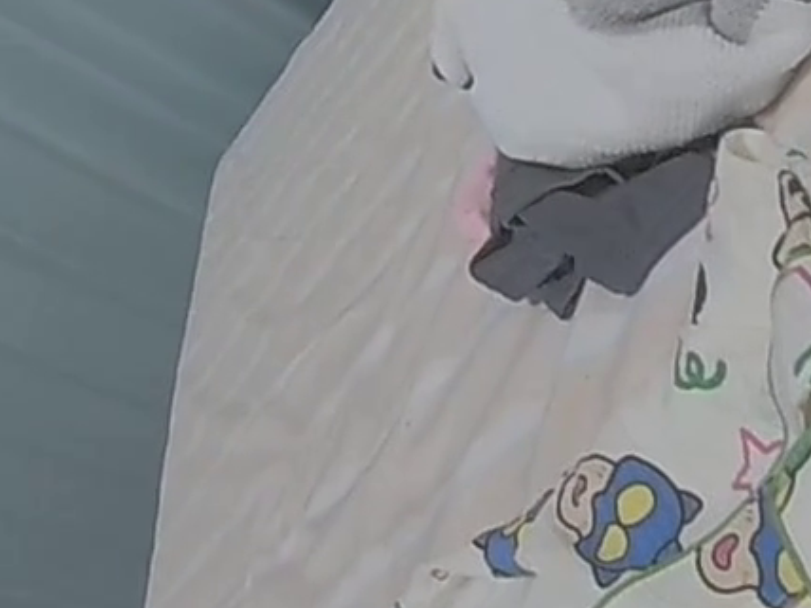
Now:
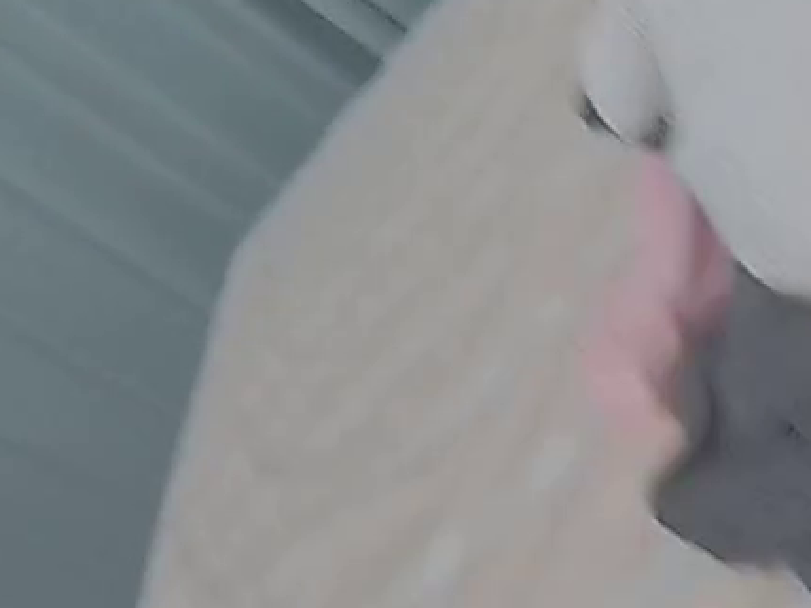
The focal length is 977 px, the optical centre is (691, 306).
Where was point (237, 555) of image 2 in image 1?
[243, 382]
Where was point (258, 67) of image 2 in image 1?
[220, 8]
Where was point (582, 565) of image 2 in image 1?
[453, 323]
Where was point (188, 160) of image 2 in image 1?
[164, 92]
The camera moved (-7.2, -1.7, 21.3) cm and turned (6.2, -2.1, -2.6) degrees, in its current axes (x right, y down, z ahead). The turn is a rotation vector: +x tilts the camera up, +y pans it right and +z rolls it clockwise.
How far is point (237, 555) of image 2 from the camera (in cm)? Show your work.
Same point in image 1: (243, 382)
Lens distortion: too large to triangulate
Depth: about 50.2 cm
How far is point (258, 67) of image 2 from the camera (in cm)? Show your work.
Same point in image 1: (220, 8)
Lens distortion: too large to triangulate
Depth: about 112.4 cm
